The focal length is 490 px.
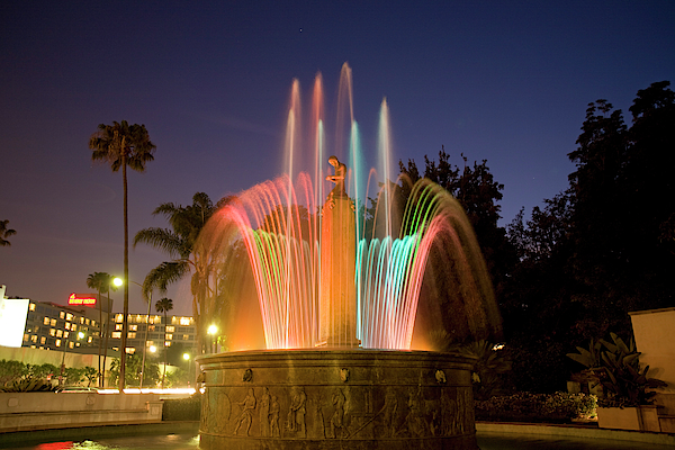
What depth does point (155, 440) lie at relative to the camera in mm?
13023

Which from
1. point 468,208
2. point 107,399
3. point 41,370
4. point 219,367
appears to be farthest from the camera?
point 41,370

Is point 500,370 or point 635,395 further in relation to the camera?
point 500,370

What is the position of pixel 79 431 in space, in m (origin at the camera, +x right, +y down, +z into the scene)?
(-7.38, 5.90, 14.07)

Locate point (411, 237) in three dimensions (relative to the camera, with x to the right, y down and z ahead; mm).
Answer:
(3678, 646, 24562)

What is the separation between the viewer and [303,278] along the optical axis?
30812 millimetres

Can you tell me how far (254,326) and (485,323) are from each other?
656 inches

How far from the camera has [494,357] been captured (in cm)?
2358

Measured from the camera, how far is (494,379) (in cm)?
2309

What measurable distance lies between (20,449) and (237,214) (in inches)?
855

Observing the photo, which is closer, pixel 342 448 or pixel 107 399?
pixel 342 448

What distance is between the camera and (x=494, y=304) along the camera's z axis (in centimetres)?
3097

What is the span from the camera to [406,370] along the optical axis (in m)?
8.93

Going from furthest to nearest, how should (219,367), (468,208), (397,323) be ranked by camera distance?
(468,208) > (397,323) > (219,367)

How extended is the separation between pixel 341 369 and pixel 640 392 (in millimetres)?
10863

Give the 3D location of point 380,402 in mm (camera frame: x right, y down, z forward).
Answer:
(762, 3117, 8656)

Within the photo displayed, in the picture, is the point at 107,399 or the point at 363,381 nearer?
the point at 363,381

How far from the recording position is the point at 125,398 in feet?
65.7

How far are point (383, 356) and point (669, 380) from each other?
11858 millimetres

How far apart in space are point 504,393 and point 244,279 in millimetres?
20887

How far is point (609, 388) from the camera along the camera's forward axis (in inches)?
587

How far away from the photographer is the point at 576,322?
92.9 ft

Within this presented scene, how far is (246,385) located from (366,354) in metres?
2.35
